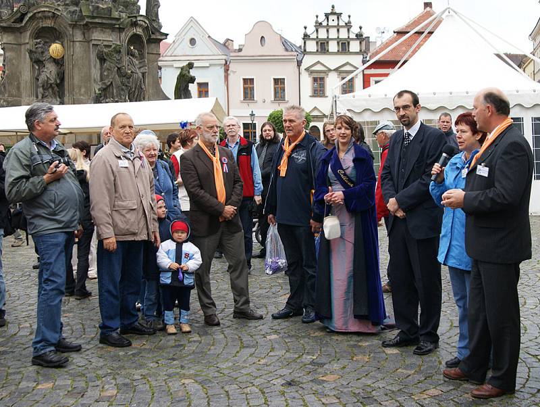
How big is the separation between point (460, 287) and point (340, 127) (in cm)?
188

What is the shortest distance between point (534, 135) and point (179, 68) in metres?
45.4

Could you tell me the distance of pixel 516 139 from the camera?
438cm

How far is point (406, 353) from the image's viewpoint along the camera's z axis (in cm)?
554

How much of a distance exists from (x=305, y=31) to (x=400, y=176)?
54.5 metres

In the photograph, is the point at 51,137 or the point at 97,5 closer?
the point at 51,137

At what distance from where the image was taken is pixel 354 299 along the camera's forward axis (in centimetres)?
619

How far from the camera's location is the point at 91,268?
9422mm

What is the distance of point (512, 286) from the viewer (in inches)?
177

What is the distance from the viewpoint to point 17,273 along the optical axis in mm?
9953

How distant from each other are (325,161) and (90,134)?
50.4ft

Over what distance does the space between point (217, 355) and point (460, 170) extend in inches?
96.1

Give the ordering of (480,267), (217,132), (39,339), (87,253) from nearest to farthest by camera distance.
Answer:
(480,267) → (39,339) → (217,132) → (87,253)

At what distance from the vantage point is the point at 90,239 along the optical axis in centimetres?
819

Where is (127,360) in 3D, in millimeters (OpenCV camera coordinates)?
(-1160, 1276, 5574)

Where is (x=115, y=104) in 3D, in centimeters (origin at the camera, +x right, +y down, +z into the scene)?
(-379, -243, 1678)

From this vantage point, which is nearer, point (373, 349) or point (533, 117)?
point (373, 349)

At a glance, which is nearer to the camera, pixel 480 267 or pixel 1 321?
pixel 480 267

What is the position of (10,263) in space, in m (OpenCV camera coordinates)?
(-4.16, 0.96, 10.95)

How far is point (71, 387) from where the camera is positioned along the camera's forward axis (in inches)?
193

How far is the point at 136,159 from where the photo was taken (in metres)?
6.12

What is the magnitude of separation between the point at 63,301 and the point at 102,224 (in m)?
2.44

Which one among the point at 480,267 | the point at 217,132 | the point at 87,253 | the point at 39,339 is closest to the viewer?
the point at 480,267
